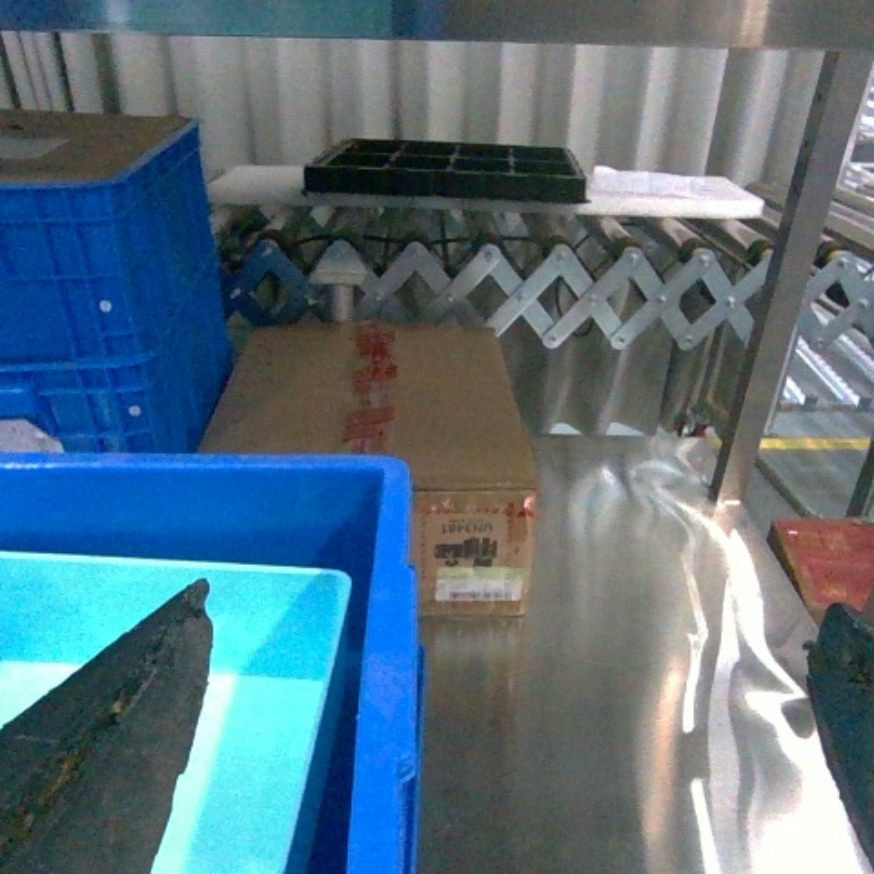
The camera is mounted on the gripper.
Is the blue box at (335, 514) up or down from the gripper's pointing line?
down
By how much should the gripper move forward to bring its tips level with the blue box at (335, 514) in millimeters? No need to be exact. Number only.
336
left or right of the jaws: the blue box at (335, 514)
left
